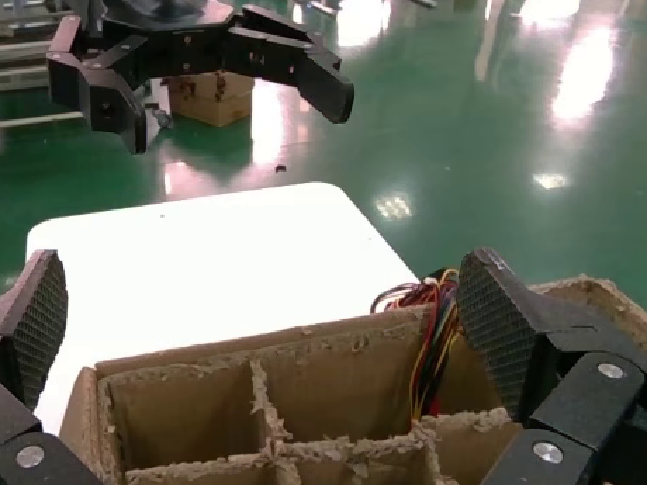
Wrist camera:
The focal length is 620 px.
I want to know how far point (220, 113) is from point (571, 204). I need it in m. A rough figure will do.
1.7 meters
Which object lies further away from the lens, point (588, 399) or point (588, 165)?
point (588, 165)
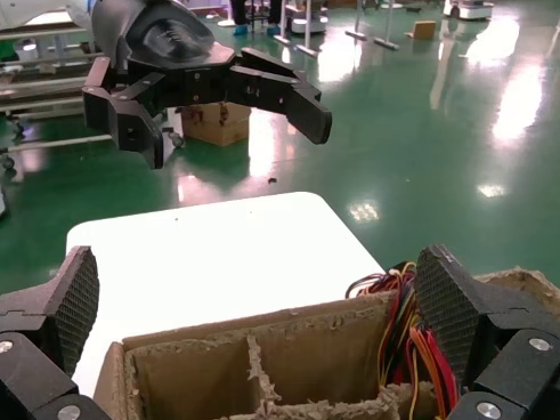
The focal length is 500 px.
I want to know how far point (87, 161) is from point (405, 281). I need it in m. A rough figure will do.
3.0 meters
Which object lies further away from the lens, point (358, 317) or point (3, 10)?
point (3, 10)
